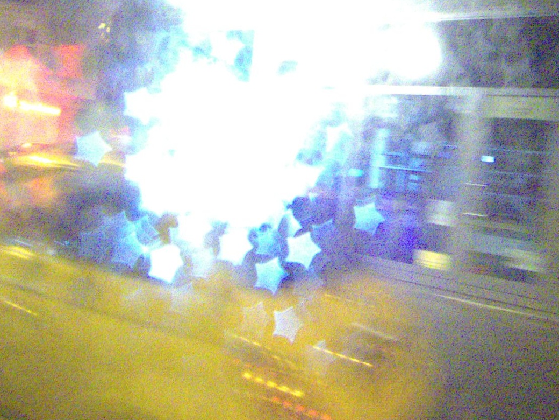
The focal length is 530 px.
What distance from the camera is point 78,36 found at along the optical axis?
22939mm

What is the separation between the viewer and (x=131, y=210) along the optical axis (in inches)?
84.1

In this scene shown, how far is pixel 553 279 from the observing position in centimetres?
587

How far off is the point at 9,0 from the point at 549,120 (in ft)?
19.6

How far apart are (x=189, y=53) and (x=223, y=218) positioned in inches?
293

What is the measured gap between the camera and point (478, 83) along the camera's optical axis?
6.29 meters

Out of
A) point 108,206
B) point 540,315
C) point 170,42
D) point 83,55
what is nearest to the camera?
point 108,206

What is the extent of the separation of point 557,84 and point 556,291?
224 centimetres

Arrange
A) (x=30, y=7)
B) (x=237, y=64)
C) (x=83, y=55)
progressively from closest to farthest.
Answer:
(x=30, y=7)
(x=237, y=64)
(x=83, y=55)

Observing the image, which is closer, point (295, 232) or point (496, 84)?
point (295, 232)

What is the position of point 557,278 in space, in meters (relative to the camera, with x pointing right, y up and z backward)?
(3.12, -0.73, -5.86)

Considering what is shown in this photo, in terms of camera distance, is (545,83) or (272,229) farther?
(545,83)

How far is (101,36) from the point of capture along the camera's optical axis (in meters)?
23.9

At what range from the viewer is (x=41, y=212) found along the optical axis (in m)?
2.56

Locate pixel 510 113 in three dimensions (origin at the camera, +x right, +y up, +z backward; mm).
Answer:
(2744, 1094, -6137)

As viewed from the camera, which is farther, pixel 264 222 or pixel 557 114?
pixel 557 114

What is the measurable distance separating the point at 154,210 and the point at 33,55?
14.8 feet

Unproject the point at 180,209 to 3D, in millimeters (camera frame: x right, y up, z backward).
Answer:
(-380, 2, -2075)

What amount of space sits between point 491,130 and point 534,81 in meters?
0.70

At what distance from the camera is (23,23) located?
556 centimetres

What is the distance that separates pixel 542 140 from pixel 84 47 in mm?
21716

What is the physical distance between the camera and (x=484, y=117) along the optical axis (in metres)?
6.26

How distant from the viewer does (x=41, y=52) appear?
18.8 ft
